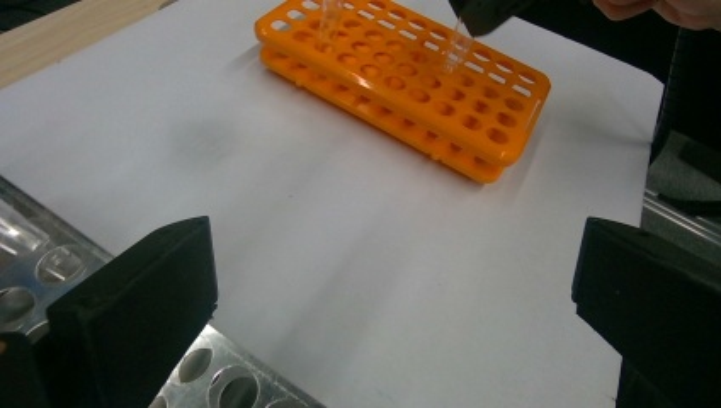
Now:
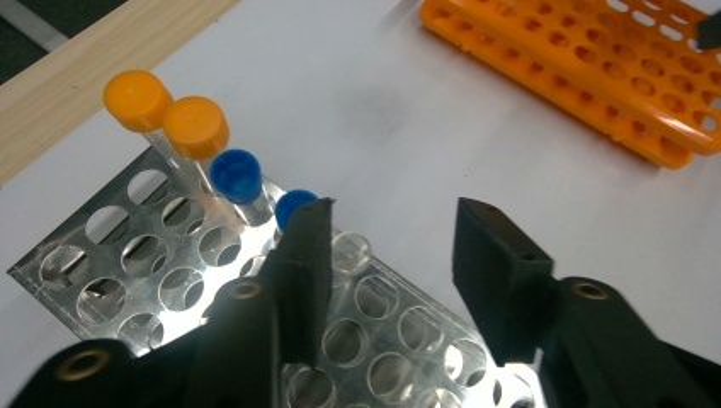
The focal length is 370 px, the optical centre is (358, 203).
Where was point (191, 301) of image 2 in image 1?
out of view
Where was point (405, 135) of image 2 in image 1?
[234, 161]
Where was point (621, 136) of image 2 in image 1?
[438, 155]
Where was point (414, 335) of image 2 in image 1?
hidden
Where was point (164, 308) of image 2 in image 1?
out of view
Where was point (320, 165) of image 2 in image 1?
[138, 191]
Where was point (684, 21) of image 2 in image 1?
[485, 58]
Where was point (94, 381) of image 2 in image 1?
on the gripper
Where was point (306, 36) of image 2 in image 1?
[150, 76]
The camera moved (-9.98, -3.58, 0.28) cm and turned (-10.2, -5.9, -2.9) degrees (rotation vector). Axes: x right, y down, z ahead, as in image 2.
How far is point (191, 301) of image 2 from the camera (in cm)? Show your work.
Match in image 1: out of view, so can't triangulate
Depth by eye ≈ 15.8 cm
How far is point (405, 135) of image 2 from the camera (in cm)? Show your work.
Match in image 1: (234, 161)
Lens distortion: small
Corrected for the turn = (234, 161) rotated by (10.2, 5.9, 2.9) degrees = (275, 89)
Parallax in x = 275 - 405 = -130 px
Pixels from centre = 275 - 358 = -83 px
Depth = (focal length * move right - pixels from centre * move ahead) / parallax = (370 * (-9.98) - (-83) * 0.28) / (-130) = (-3692.6 - (-23.24)) / (-130) = -3669.36 / (-130) = 28.2 cm
